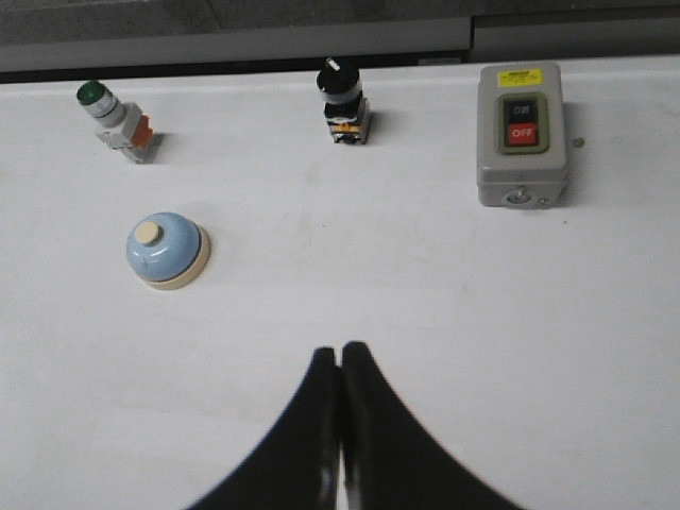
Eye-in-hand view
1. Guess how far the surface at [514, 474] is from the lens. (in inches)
11.9
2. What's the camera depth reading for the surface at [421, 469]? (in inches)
2.7
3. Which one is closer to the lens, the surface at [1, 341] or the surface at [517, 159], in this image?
surface at [517, 159]
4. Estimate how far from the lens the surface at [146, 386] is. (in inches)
14.9
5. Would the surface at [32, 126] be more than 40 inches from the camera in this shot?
No.
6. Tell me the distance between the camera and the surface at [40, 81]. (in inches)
23.3
